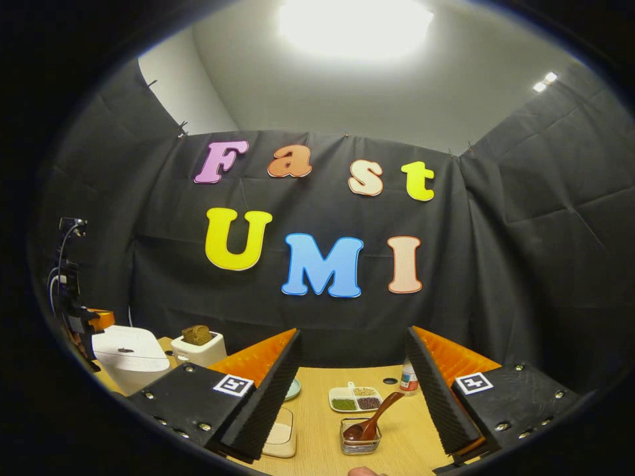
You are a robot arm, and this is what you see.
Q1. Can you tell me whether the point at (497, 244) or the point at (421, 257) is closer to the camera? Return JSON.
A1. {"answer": "point at (497, 244)"}

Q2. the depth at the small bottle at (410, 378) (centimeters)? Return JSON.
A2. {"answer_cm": 45.1}

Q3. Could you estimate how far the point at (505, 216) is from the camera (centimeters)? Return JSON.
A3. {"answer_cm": 65.1}

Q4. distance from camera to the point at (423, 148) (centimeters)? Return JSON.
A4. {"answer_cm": 111.8}

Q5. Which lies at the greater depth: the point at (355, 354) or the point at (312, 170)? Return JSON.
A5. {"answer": "point at (312, 170)"}

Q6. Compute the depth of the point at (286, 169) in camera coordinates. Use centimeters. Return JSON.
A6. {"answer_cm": 106.0}

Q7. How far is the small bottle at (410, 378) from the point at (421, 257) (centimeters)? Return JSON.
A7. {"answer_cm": 65.8}

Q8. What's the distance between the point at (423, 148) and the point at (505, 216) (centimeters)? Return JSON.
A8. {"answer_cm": 73.3}

